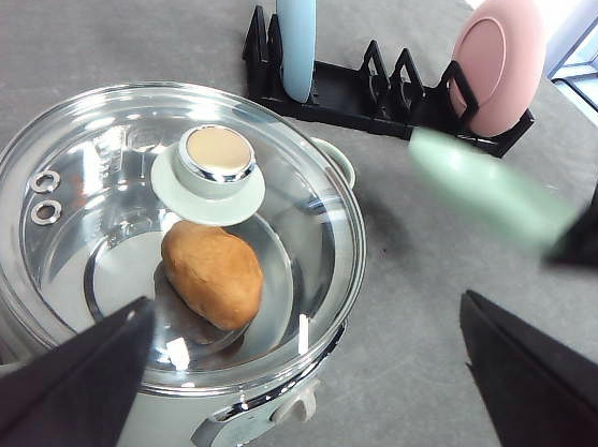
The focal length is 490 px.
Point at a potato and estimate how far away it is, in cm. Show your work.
Location: (213, 269)
Opposite edges: (164, 239), (259, 303)
Size in the image = √((259 - 164)² + (303 - 239)²) = 115 px
True size ≈ 8.6 cm
Distance from the camera = focal length × true size / size in the image = 490 × 8.6 / 115 = 36.6 cm
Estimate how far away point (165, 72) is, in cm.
62.2
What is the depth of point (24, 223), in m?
0.296
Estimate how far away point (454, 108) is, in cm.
73.4
